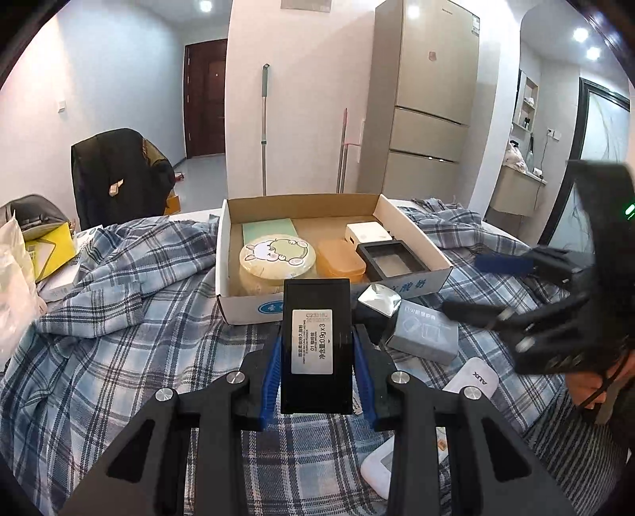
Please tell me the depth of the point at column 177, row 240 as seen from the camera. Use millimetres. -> 268 millimetres
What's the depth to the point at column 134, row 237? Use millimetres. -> 273 millimetres
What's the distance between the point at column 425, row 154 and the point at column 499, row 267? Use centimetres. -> 126.3 centimetres
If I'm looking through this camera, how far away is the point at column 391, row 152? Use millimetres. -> 1152 millimetres
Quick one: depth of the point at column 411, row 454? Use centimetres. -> 4.4 centimetres
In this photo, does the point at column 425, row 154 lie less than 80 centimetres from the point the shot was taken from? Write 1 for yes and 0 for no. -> 0
